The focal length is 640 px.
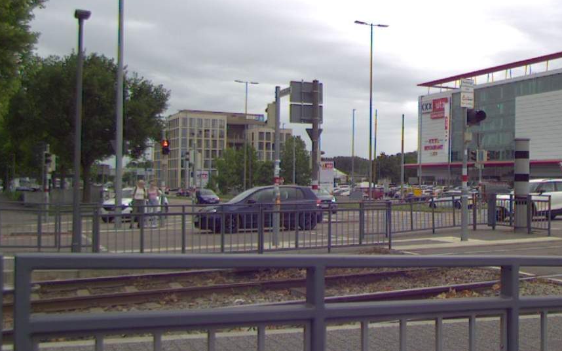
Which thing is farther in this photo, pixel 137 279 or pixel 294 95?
pixel 294 95

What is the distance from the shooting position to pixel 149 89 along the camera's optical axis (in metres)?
49.2

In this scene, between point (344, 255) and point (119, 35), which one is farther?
point (119, 35)

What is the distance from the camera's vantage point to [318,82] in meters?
30.5

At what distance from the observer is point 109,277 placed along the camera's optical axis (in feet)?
32.8

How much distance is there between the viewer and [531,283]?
848 centimetres

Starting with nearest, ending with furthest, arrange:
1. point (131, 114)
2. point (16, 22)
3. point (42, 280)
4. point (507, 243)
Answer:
1. point (42, 280)
2. point (507, 243)
3. point (16, 22)
4. point (131, 114)

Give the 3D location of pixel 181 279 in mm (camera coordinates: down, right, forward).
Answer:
(1521, -1464, 10028)

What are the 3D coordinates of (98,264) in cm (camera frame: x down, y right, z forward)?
(136, -285, 1076)

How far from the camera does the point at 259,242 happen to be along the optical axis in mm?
14110

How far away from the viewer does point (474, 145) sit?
1289 inches

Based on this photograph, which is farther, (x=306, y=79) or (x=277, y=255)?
(x=306, y=79)

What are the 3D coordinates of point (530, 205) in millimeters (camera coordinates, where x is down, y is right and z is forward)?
(751, 6493, 16134)

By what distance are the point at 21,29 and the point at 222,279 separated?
74.9ft

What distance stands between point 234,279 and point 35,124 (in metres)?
41.1

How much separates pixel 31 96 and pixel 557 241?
42.3 metres

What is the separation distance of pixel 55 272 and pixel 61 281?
718 millimetres

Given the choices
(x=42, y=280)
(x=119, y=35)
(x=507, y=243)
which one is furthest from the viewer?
(x=119, y=35)

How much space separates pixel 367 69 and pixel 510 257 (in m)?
33.9

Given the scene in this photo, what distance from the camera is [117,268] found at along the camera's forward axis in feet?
35.6

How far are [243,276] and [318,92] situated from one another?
20843 millimetres

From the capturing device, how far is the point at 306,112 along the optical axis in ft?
98.9

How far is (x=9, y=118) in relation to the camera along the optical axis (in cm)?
4736
